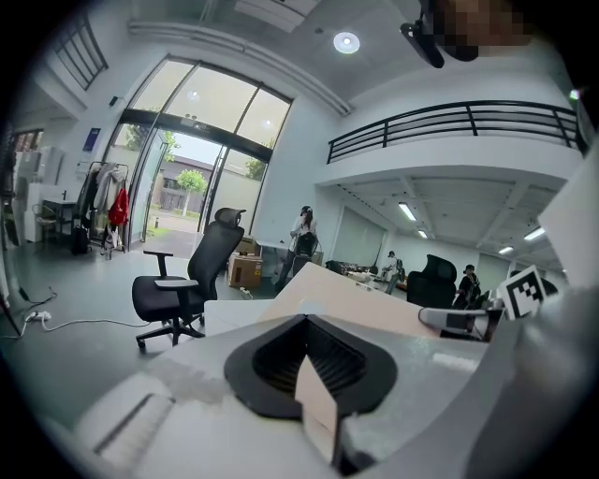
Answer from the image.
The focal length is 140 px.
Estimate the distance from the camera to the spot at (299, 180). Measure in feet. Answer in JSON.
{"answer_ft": 9.6}
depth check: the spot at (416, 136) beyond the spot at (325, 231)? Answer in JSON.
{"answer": false}
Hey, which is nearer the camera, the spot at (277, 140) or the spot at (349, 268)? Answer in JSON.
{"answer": "spot at (277, 140)"}
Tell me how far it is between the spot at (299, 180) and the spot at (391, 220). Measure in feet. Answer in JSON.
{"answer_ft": 13.1}
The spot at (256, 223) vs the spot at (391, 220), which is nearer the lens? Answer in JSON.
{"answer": "spot at (256, 223)"}
